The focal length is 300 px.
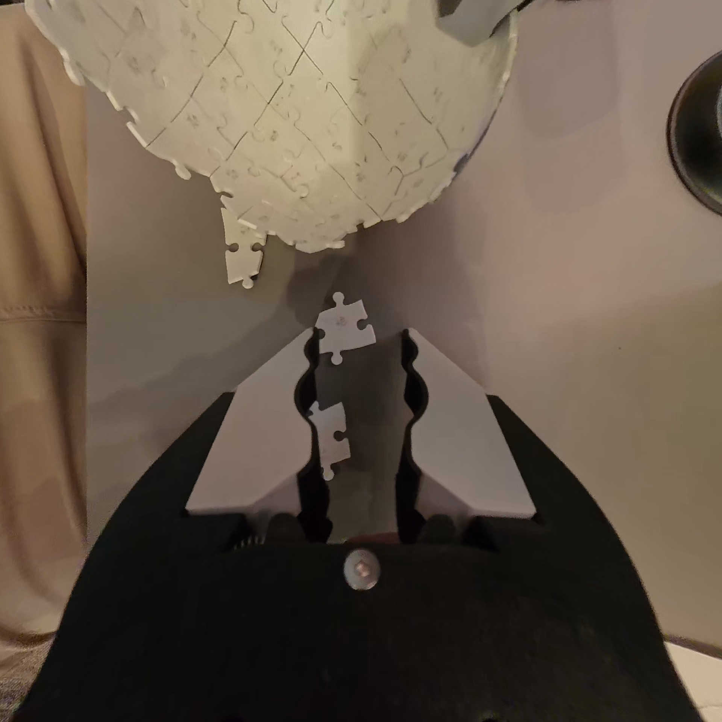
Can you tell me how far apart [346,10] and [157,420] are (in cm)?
21.3

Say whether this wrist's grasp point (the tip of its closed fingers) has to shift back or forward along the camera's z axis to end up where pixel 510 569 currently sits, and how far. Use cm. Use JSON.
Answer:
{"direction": "back", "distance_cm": 10.3}

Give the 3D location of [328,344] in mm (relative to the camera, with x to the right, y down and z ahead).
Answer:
(-17, -9, 158)

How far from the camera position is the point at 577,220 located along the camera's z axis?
150mm

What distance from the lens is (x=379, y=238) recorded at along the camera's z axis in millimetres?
158

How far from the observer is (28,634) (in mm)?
206

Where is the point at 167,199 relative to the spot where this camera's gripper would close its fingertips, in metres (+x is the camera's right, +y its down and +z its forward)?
(-0.107, -0.074, 0.015)

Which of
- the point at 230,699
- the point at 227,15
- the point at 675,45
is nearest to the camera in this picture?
the point at 230,699

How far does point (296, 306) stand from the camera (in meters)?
0.160

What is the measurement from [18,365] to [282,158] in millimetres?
199

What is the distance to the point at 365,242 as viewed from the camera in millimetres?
159

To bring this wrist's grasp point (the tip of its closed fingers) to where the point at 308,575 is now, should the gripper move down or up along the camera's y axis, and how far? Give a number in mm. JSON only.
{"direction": "down", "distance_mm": 49}

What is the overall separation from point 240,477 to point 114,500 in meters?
0.150

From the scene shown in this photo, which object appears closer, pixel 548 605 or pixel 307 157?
pixel 548 605

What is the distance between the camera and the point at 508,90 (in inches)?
6.10

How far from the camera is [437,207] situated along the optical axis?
6.16 inches

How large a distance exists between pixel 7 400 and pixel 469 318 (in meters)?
0.267

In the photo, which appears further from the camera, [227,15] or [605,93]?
[605,93]

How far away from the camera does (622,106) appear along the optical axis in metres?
0.150

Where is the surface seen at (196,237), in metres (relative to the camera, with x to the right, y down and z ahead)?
(-0.090, -0.068, 0.165)

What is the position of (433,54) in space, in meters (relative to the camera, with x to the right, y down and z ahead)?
(0.029, -0.122, 0.120)

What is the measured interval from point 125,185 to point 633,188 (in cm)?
26.6

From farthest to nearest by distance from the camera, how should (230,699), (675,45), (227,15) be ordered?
(675,45), (227,15), (230,699)

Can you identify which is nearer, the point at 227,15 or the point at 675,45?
the point at 227,15

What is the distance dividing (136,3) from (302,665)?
193 mm

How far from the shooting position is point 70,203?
0.203m

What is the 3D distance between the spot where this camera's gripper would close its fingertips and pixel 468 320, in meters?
0.054
